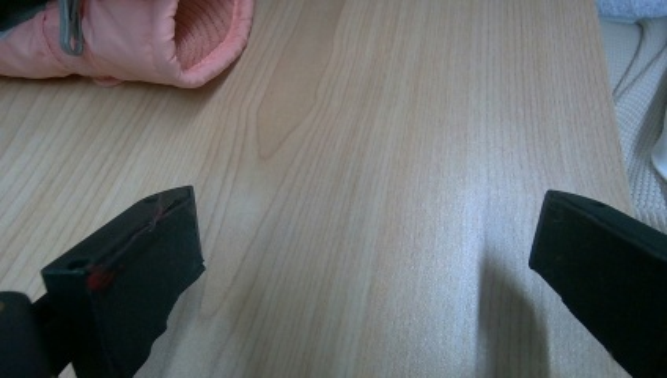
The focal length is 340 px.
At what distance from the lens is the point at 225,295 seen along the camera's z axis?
107mm

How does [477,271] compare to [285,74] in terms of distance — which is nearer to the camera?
[477,271]

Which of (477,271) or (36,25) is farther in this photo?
(36,25)

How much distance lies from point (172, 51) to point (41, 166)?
0.073 m

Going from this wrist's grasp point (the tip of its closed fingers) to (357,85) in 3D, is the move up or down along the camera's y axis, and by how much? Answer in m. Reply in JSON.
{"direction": "up", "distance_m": 0.051}

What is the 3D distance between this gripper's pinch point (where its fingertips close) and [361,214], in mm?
3

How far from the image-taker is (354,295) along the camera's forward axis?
0.342 feet

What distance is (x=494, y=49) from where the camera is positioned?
0.494 ft

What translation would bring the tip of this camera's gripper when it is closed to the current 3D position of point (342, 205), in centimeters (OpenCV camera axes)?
(-0.7, -0.2, 0.5)

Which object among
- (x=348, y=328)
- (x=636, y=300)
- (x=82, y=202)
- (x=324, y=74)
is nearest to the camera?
(x=636, y=300)

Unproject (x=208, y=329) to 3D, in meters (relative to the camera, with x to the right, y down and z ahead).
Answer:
(-0.038, 0.042, 0.102)

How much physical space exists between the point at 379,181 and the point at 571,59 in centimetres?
10.3

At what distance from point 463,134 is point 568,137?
0.127 ft

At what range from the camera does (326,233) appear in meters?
0.114

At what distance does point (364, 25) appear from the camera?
163mm

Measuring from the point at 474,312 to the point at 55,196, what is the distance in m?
0.153

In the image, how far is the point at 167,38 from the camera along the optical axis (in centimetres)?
12.0

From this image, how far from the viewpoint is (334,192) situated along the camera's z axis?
0.399 ft

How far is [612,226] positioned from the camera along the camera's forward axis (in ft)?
0.218

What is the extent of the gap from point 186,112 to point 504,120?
0.425ft

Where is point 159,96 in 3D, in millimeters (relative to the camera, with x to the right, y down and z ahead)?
(-77, -41, 150)

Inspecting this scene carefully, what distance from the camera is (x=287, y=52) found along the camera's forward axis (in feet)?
0.519

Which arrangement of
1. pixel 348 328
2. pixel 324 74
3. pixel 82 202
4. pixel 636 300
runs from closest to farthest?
pixel 636 300 < pixel 348 328 < pixel 82 202 < pixel 324 74

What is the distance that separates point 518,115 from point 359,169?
67mm

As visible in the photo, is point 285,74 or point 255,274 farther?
point 285,74

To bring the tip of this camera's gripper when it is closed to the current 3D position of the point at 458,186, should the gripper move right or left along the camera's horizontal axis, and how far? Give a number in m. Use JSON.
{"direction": "right", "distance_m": 0.034}

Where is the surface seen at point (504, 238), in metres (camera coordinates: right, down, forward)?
(0.055, 0.016, 0.110)
